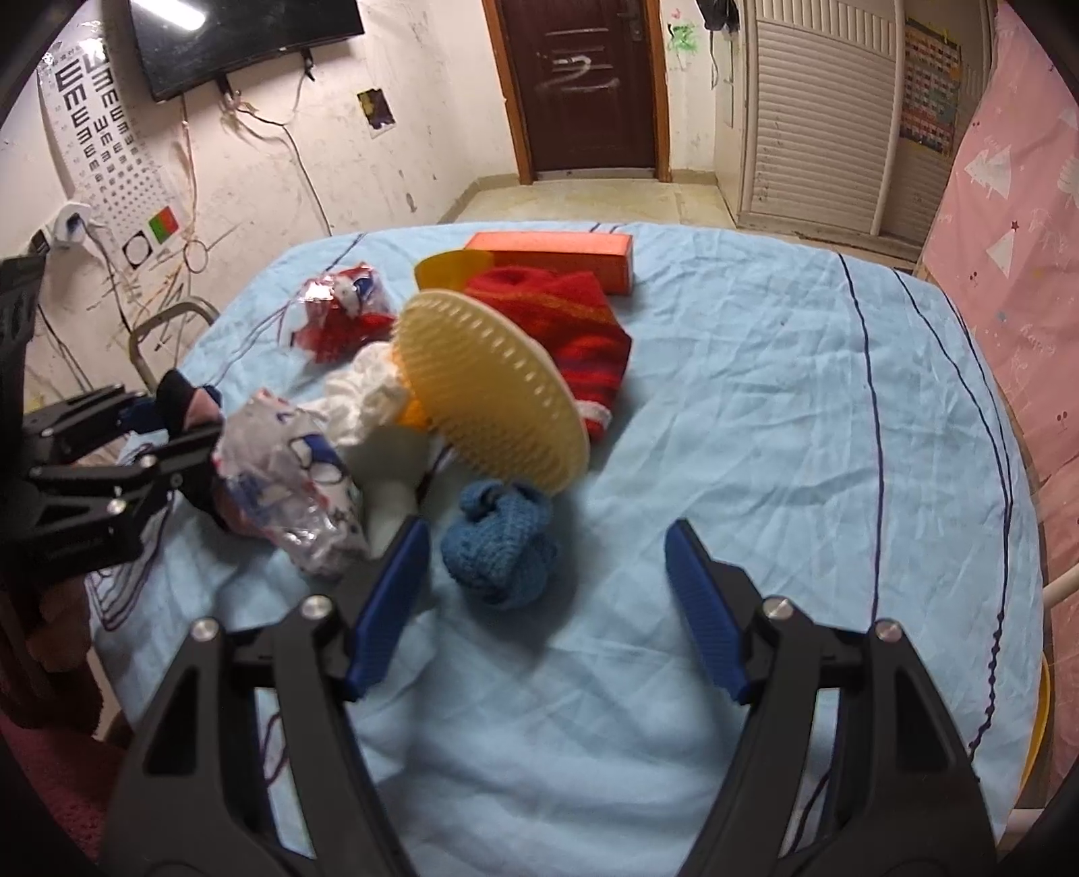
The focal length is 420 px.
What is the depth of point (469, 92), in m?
1.766
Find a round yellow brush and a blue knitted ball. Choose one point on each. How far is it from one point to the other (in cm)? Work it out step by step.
Round yellow brush: pixel (491, 391), depth ~ 11.5 cm
Blue knitted ball: pixel (502, 547), depth ~ 10.3 cm
Gap across the image ~ 4.1 cm
Depth gap = 11.5 - 10.3 = 1.2 cm
Total distance = sqrt(gap across the image**2 + depth gap**2) = sqrt(4.1**2 + 1.2**2) = 4.3 cm
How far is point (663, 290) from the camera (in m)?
0.200
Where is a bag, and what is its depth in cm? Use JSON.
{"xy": [290, 486], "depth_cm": 9.5}
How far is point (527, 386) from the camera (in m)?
0.107
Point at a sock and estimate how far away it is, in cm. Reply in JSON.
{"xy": [189, 404], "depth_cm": 15.1}
